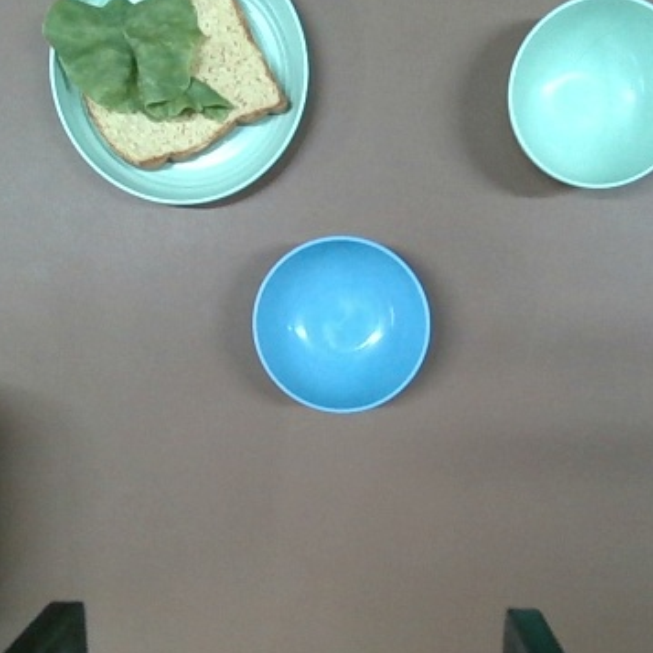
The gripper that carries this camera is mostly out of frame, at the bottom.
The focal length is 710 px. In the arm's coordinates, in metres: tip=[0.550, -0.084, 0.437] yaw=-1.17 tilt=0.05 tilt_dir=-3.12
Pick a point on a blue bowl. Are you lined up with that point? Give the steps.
Blue bowl: pixel (341, 308)
Spot straight below the gripper: (338, 387)
Offset right in the picture ≈ 0.004 m
Offset up in the picture ≈ 0.063 m
Picture right, in the arm's axes = (cos(yaw), sin(yaw)) = (cos(-1.17), sin(-1.17)) = (0.390, -0.921)
Picture up, in the arm's axes = (-sin(yaw), cos(yaw)) = (0.921, 0.390)
Move = offset right · picture right + offset up · picture up = 0.004 · (0.390, -0.921) + 0.063 · (0.921, 0.390) = (0.060, 0.021) m
New position = tip + move = (0.550, -0.084) + (0.060, 0.021) = (0.610, -0.063) m
Length of the move = √(0.060² + 0.021²) = 0.064 m
Lined up (within 0.02 m)? 0.064 ≥ 0.02, so no
